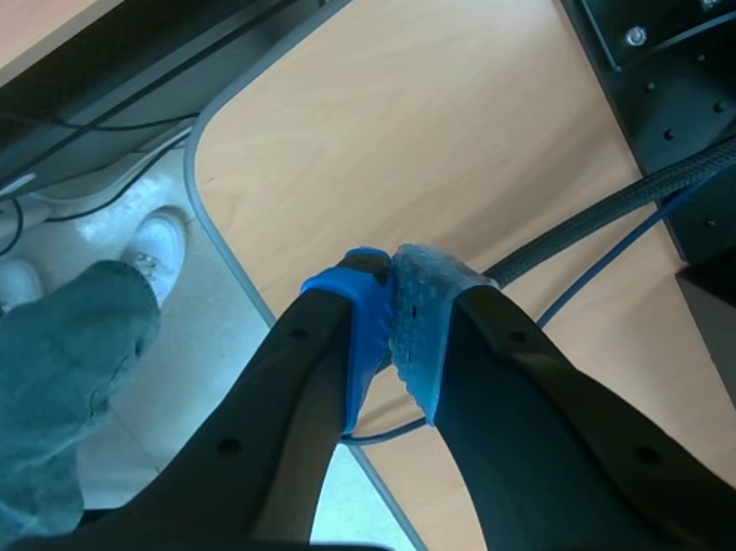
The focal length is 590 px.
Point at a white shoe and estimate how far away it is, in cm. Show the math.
Location: (156, 245)
Edge pixels: (133, 238), (180, 266)
Span in the image = sqrt((180 - 133)**2 + (266 - 238)**2) = 55 px
Real span ~ 10.1 cm
Distance from the camera = focal length * real span / span in the image = 590 * 10.1 / 55 = 108.3 cm
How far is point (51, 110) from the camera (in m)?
0.512
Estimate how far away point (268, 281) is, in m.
0.368
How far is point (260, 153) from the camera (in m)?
0.348
